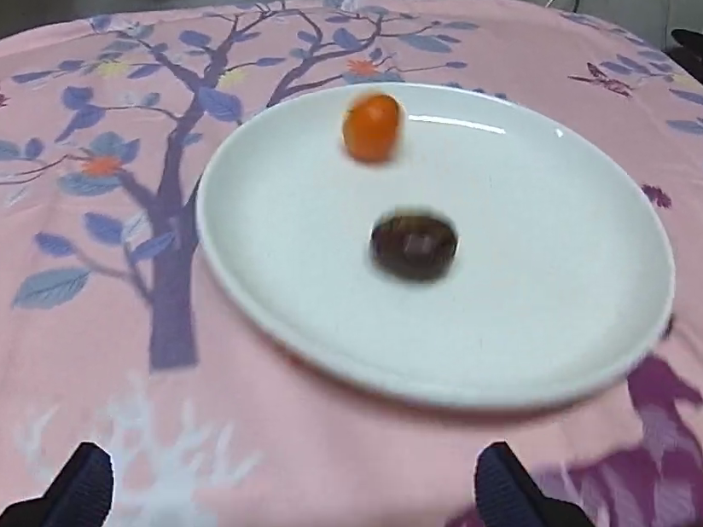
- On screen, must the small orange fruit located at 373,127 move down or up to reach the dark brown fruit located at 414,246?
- down
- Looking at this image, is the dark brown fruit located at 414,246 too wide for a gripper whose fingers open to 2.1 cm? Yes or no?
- yes
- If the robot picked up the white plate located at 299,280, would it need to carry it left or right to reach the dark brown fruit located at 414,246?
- right
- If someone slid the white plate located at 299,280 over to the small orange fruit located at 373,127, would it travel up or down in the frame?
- up
